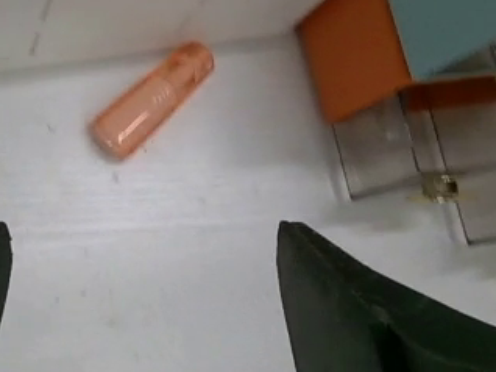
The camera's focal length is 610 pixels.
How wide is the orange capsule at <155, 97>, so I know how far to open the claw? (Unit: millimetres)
25 millimetres, roughly.
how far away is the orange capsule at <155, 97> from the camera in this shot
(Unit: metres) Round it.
0.32 metres or so.
